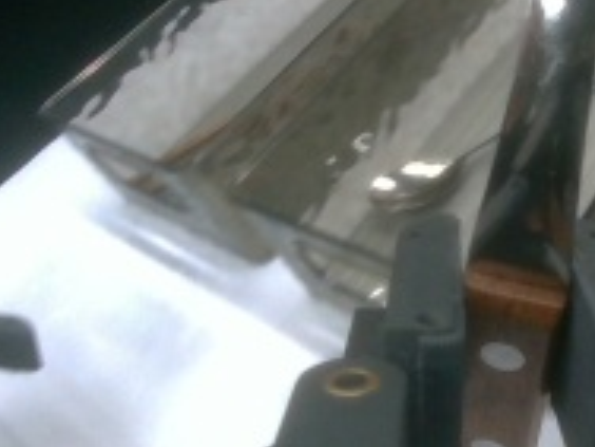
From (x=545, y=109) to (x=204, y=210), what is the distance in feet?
0.961

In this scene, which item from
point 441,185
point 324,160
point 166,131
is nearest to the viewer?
point 441,185

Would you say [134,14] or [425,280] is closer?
[425,280]

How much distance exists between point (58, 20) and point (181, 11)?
0.164 meters

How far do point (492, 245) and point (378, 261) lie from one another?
0.158 meters

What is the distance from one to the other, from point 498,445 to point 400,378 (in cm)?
3.1

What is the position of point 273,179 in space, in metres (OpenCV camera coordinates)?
(-0.009, -0.020, 0.325)

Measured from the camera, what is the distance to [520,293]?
3.18 inches

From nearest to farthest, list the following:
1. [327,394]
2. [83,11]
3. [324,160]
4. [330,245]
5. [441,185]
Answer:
[327,394] < [330,245] < [441,185] < [324,160] < [83,11]

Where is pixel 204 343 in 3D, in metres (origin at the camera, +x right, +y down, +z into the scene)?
(-0.044, 0.060, 0.361)

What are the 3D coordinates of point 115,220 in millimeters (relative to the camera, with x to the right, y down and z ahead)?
(-111, -2, 466)

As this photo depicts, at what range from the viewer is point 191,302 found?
38.5 cm

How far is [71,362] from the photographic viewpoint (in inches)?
15.58

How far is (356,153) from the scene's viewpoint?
38.0 cm

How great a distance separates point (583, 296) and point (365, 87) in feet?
0.990

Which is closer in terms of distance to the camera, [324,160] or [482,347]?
[482,347]

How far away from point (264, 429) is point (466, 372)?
23.7 cm

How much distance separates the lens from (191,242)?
419 millimetres

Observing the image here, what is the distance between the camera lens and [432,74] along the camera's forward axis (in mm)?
401

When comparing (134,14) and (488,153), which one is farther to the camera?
(134,14)

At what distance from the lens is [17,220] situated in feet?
1.687

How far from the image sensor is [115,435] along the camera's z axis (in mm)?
347

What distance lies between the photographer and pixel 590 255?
0.279 ft
